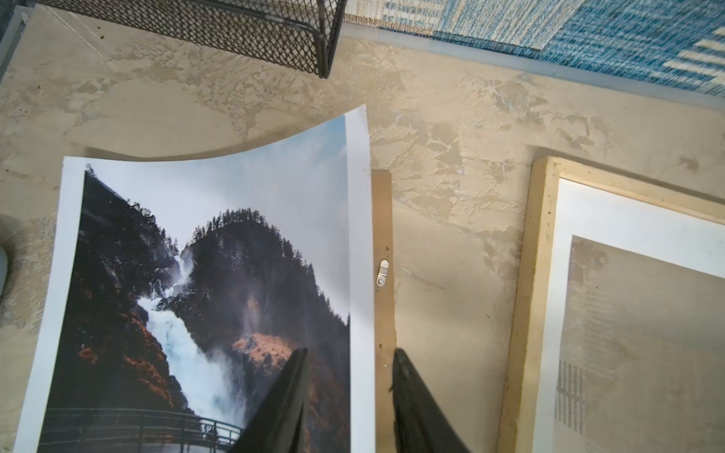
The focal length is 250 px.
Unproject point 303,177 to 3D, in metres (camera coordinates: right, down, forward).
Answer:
(-0.045, -0.039, 0.250)

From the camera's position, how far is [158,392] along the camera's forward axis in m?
0.212

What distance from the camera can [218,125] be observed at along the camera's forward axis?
25.9cm

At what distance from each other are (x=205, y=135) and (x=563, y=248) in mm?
375

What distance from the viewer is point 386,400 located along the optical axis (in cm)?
22.0

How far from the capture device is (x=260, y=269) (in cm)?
23.3

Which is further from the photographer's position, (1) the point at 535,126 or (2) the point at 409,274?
(1) the point at 535,126

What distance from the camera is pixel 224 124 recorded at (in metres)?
0.259

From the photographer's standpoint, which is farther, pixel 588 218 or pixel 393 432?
pixel 588 218

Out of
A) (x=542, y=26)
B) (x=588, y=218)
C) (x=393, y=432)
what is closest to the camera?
(x=393, y=432)

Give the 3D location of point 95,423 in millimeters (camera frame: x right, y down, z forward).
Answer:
(-205, 156, 205)

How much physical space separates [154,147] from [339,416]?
0.958 feet

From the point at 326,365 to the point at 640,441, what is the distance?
0.944 feet

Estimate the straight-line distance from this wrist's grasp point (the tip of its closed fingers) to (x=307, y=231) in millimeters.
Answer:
157

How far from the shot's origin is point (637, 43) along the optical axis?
0.922 feet

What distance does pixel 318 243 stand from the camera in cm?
24.0

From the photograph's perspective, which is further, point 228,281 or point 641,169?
point 641,169

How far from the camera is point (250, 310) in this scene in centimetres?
22.6

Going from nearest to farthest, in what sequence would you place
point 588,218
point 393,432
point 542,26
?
point 393,432, point 588,218, point 542,26

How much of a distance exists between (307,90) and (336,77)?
34 mm

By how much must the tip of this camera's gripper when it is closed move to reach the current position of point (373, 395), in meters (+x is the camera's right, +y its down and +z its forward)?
(0.022, 0.093, 0.125)

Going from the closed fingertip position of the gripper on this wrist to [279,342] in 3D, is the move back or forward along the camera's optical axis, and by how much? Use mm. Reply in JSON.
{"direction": "forward", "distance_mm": 130}

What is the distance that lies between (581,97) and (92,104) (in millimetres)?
525

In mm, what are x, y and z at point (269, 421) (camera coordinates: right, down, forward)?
(-20, 47, 63)

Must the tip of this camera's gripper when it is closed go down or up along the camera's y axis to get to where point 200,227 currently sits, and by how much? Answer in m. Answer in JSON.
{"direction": "up", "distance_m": 0.044}

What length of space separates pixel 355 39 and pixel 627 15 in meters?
0.279

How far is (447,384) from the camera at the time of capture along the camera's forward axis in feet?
0.743
